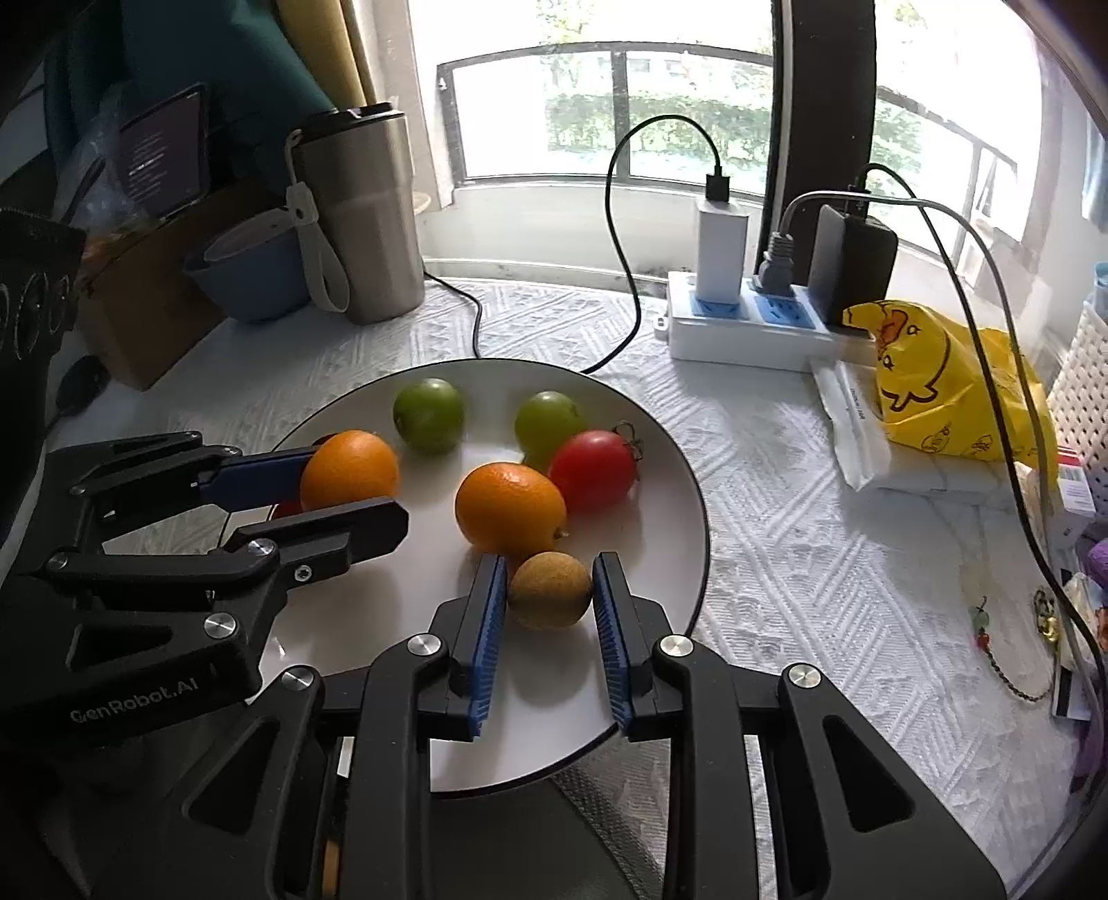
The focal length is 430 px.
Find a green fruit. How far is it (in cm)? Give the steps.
Location: (429, 410)
Opposite edges: (428, 379), (428, 453)
Span in pixels = 453 - 379 = 74 px
Actual span ≈ 3.2 cm
Distance = focal length * actual span / span in pixels = 430 * 3.2 / 74 = 18.6 cm
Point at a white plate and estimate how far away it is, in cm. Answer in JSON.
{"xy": [548, 714], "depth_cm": 10.1}
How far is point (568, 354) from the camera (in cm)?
23.6
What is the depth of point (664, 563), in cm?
12.8
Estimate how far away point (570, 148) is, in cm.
145.4
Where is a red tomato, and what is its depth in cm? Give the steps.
Location: (594, 470)
Opposite edges: (576, 435), (611, 505)
Span in pixels = sqrt((611 - 576)^2 + (505 - 435)^2) = 78 px
Actual span ≈ 2.6 cm
Distance = focal length * actual span / span in pixels = 430 * 2.6 / 78 = 14.3 cm
